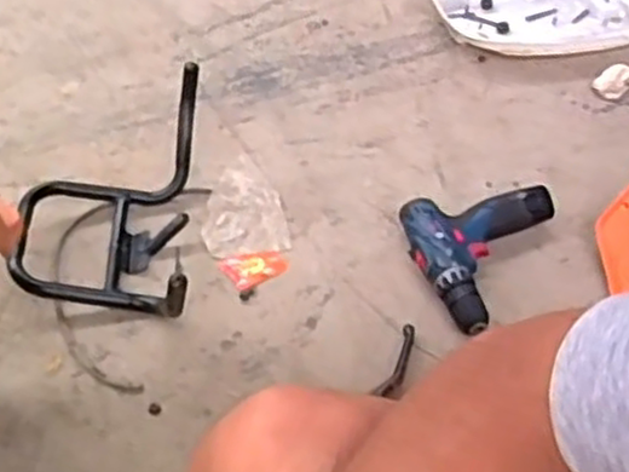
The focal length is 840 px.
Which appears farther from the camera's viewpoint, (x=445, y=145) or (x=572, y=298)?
(x=445, y=145)

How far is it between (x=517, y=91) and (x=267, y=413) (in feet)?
3.013

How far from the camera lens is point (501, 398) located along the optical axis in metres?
0.293

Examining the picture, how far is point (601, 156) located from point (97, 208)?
25.50 inches

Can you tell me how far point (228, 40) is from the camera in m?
1.258

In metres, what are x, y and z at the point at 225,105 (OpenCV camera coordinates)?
(-0.121, -0.178, 1.151)

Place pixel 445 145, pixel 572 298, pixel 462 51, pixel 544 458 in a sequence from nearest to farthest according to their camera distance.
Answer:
pixel 544 458, pixel 572 298, pixel 445 145, pixel 462 51

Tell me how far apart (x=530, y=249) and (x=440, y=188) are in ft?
0.465

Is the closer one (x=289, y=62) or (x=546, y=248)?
(x=546, y=248)

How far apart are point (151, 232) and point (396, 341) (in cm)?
32.1

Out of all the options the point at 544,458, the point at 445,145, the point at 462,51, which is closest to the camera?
the point at 544,458

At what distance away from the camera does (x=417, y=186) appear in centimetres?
106.2

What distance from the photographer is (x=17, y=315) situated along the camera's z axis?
3.023 feet

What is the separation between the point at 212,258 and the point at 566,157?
1.581 feet

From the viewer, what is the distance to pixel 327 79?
118.5 cm

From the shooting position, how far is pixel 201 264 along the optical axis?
0.970 m

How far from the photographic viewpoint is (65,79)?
1173 mm

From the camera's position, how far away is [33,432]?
833mm

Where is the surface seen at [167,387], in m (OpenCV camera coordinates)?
(-0.150, 0.156, 0.865)

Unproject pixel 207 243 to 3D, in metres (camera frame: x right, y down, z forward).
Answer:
(-0.126, 0.009, 0.990)

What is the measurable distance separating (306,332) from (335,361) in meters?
0.049

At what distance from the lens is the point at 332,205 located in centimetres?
103.4
